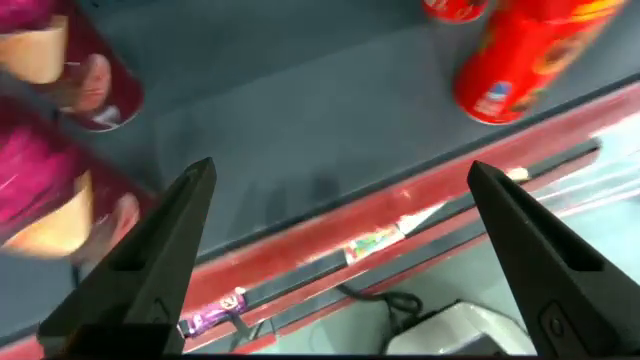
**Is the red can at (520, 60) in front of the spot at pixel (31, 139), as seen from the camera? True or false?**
false

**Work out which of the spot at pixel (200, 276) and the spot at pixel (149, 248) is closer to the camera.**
spot at pixel (149, 248)

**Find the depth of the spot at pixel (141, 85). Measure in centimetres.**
30.7

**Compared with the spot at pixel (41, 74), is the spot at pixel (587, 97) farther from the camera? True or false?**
true

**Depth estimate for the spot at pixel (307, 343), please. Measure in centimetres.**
106.3

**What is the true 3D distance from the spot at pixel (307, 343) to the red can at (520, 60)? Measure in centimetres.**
104.5

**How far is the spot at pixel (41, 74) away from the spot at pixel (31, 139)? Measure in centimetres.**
12.7

